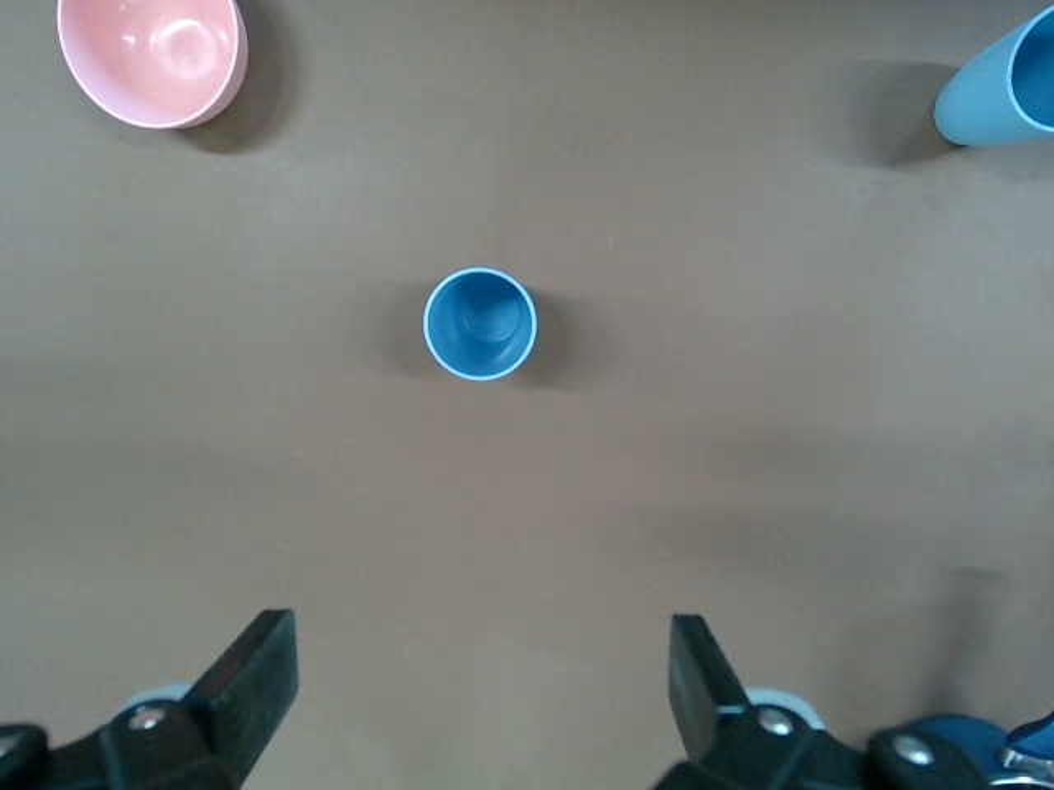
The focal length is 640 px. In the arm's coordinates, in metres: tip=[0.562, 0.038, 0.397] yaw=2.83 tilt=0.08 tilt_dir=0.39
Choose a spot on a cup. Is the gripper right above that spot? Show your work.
Cup: at (481, 316)
Spot straight below the gripper: (541, 390)
Gap right in the picture ≈ -0.050 m
Gap up in the picture ≈ 0.065 m
Picture right, in the arm's axes = (cos(yaw), sin(yaw)) = (cos(2.83), sin(2.83)) = (-0.952, 0.307)
Picture up, in the arm's axes = (-sin(yaw), cos(yaw)) = (-0.307, -0.952)
Move = gap right * picture right + gap up * picture up = -0.050 * (-0.952, 0.307) + 0.065 * (-0.307, -0.952) = (0.028, -0.077) m
New position = tip + move = (0.562, 0.038) + (0.028, -0.077) = (0.590, -0.039) m
Distance to move = sqrt(0.028^2 + (-0.077)^2) = 0.082 m
Lined up (within 0.02 m)? 0.082 >= 0.02, so no
